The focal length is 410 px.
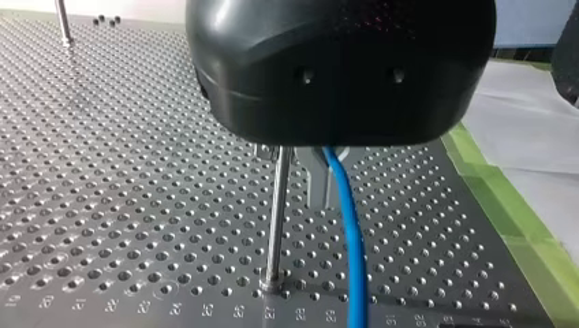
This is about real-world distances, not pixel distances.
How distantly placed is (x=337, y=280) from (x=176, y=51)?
0.519 metres

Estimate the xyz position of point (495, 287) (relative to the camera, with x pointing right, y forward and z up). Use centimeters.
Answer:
(14.8, 30.7, -8.1)

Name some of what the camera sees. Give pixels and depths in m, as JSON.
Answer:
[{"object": "upright post", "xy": [277, 211], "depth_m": 0.251}]

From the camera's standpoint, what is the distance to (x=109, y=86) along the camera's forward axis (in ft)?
1.757

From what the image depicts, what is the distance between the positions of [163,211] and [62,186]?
0.093 m

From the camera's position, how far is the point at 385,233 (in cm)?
34.6

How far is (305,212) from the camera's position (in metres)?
0.358

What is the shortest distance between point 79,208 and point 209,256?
0.392 ft

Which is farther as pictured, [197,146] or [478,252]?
[197,146]

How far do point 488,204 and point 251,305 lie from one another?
251 mm

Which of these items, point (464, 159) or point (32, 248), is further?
point (464, 159)

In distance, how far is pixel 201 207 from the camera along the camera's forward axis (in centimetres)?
35.5

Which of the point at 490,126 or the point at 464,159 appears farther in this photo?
the point at 490,126

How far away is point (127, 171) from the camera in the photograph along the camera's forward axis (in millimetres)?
385

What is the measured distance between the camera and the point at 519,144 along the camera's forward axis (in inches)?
20.56

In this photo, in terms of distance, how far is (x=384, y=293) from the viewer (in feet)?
0.975

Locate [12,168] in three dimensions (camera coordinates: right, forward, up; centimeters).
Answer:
(-25.1, 37.1, 0.7)

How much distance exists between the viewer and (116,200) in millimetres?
348
